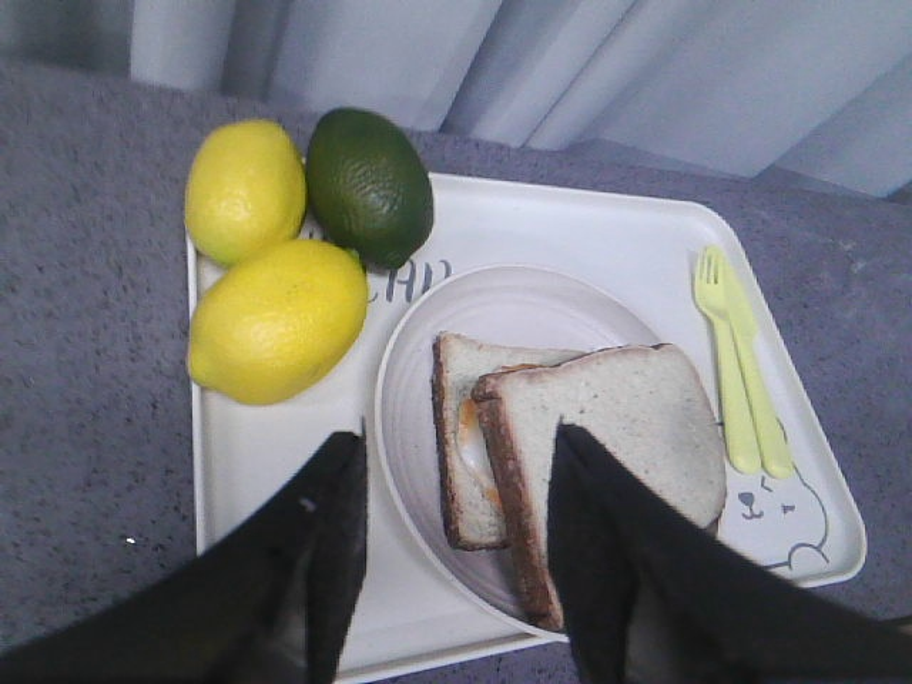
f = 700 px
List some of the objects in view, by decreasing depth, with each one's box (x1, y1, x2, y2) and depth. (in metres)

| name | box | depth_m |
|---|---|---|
| yellow plastic knife | [722, 261, 794, 479] | 0.426 |
| yellow plastic fork | [694, 245, 761, 475] | 0.419 |
| white plate | [375, 265, 660, 620] | 0.412 |
| bread slice | [473, 345, 725, 630] | 0.345 |
| green avocado | [305, 108, 433, 269] | 0.332 |
| bread slice | [432, 332, 583, 550] | 0.313 |
| yellow lemon | [185, 120, 306, 265] | 0.308 |
| white tray | [192, 174, 866, 683] | 0.307 |
| yellow lemon | [187, 239, 369, 405] | 0.285 |

